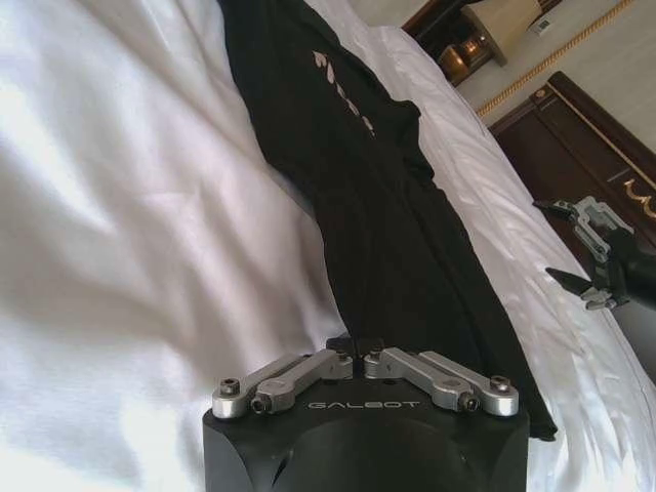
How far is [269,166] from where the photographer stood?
27.9cm

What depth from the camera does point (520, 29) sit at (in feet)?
7.722

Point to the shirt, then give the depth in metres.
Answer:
[391, 204], 0.381 metres

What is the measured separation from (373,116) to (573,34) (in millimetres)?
2357

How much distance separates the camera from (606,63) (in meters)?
2.095

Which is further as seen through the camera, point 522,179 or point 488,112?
point 488,112

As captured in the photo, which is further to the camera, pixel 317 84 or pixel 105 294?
pixel 317 84

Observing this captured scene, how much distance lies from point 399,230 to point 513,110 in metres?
2.318

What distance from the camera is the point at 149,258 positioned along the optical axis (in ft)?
0.556

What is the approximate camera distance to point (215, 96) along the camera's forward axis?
0.883ft

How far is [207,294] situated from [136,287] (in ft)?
0.107

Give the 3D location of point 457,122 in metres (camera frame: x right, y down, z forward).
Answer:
(0.400, -0.403, 1.258)

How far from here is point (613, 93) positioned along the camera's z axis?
2001 mm

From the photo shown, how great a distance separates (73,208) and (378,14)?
3.925 metres

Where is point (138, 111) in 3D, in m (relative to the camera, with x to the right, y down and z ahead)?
(-0.095, -0.070, 0.201)

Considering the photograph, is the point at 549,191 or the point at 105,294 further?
the point at 549,191

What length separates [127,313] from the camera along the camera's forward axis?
0.497 feet

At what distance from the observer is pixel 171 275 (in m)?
0.174
